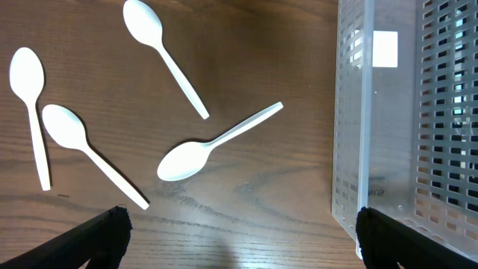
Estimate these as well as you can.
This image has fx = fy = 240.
If something struck the white spoon seen at (63, 124) on its right as seen in the photo, would the white spoon seen at (63, 124) move toward the edge or the middle of the frame?
The edge

Were the white spoon seen at (63, 124) exchanged with an item placed at the very middle of the picture, in which direction, left or right, would the white spoon seen at (63, 124) be carried?
Right

